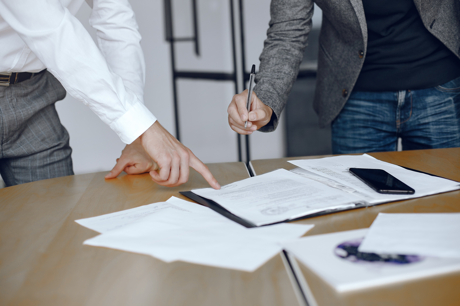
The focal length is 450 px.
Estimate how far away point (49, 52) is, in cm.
81.1
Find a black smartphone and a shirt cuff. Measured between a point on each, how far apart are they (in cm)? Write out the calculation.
Black smartphone: pixel (382, 181), depth ~ 79.7 cm
Shirt cuff: pixel (133, 123), depth ~ 84.6 cm
Gap in the image plane ~ 46.5 cm
Depth gap = 84.6 - 79.7 = 4.9 cm
Distance = sqrt(gap in the image plane**2 + depth gap**2) = sqrt(46.5**2 + 4.9**2) = 46.8 cm
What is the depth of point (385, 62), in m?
1.19
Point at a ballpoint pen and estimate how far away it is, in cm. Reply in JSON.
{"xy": [250, 92], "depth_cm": 101.9}
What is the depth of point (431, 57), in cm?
116.0
